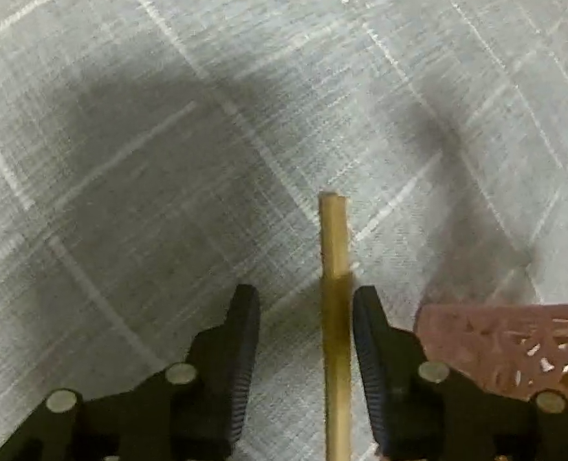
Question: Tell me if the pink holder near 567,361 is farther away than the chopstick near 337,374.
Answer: no

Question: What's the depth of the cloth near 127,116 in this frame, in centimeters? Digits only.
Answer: 11.6

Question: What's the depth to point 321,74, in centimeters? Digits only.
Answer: 14.1

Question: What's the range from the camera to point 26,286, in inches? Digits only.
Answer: 4.0

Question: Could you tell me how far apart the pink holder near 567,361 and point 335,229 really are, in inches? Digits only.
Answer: 3.4

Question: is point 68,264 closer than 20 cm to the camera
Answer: yes

